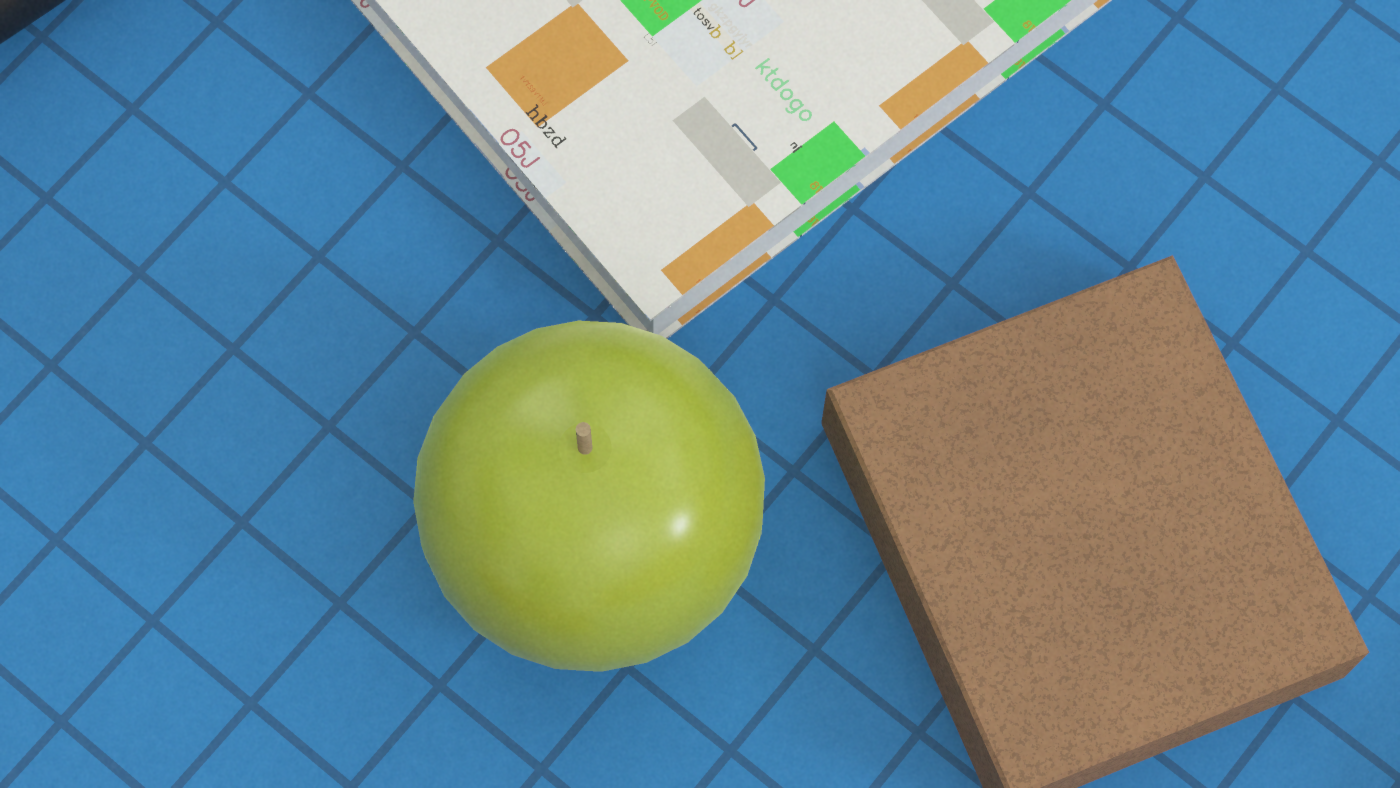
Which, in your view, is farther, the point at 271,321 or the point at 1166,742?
the point at 271,321

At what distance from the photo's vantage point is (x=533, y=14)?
21.61 inches

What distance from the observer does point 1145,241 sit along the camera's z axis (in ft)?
1.817

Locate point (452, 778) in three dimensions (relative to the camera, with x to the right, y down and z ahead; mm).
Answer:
(-45, 71, 519)

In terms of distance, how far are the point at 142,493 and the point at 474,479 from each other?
0.086 meters

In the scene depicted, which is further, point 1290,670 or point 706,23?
point 706,23

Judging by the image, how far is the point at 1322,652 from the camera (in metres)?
0.505

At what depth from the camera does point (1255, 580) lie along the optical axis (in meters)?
0.509

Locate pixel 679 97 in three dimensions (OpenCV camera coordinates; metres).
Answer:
(-0.004, -0.057, 0.544)

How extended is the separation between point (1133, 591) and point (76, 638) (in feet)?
0.640

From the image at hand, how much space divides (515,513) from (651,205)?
0.274 feet

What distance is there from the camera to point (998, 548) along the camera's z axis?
1.676 ft

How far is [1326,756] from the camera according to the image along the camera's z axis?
52.1 centimetres

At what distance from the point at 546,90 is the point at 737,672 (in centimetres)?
11.7

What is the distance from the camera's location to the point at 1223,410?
1.704ft

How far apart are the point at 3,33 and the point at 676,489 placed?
17.3 cm

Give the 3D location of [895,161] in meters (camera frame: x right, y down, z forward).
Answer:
(0.039, -0.046, 0.558)

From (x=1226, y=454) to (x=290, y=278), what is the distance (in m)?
0.182

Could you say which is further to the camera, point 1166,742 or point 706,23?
point 706,23

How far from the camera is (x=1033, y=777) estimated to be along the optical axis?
49.8 cm

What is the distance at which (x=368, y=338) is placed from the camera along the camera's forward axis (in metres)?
0.546
